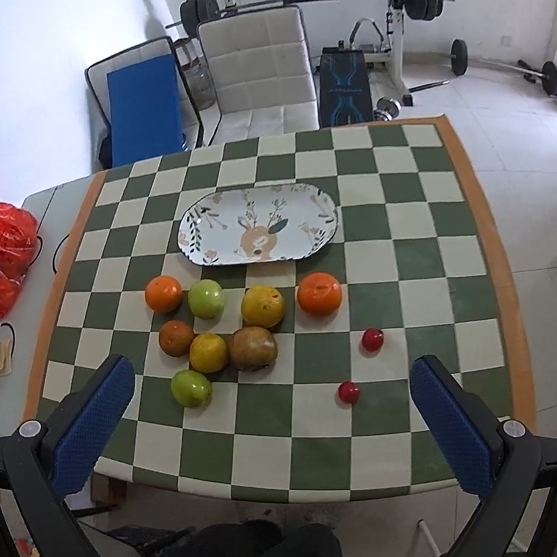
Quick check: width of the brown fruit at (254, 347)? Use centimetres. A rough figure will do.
About 7 centimetres across.
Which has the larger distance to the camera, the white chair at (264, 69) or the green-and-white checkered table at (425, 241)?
The white chair is farther.
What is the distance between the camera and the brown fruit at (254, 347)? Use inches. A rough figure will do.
The depth is 17 inches.
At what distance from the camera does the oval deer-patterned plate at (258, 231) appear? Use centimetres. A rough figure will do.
Roughly 57 centimetres from the viewpoint.
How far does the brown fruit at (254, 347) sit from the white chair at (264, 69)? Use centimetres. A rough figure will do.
I get 110 centimetres.
